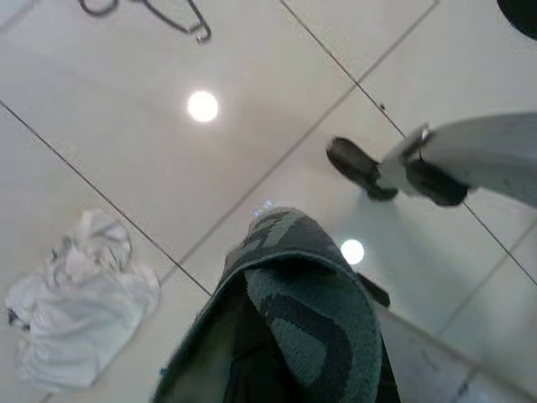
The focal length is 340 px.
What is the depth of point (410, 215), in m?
0.78
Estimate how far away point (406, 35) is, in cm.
76.3
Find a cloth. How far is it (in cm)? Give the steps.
Location: (80, 306)
Edge pixels: (38, 268), (119, 349)
Span in pixels = sqrt((119 - 38)^2 + (349 - 268)^2) = 115 px
True span: about 22.5 cm
Distance = focal length * true span / span in pixels = 340 * 22.5 / 115 = 66.5 cm
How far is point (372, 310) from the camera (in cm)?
7.1
